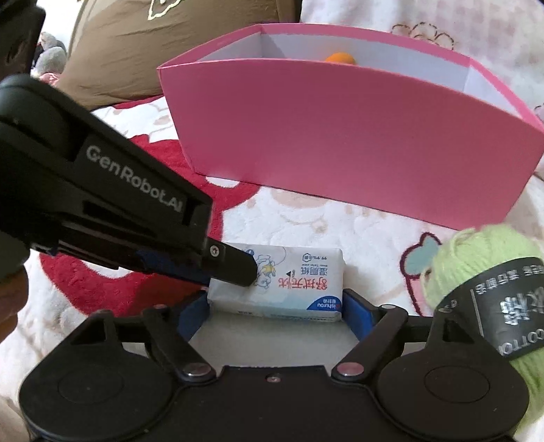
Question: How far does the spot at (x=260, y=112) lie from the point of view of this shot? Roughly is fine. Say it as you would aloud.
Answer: one hundred sixty-five millimetres

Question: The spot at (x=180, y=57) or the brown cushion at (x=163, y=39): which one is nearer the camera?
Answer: the spot at (x=180, y=57)

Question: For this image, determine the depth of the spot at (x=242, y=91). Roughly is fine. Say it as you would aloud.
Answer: one hundred fifty-six millimetres

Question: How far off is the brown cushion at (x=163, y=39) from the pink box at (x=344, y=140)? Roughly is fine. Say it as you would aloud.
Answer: three hundred ninety-nine millimetres

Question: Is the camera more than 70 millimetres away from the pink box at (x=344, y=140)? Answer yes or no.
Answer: yes

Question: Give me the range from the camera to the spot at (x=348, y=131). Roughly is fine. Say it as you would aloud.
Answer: one hundred fifty-four millimetres

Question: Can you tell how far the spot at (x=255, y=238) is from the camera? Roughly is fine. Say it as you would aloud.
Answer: one hundred eighty-four millimetres

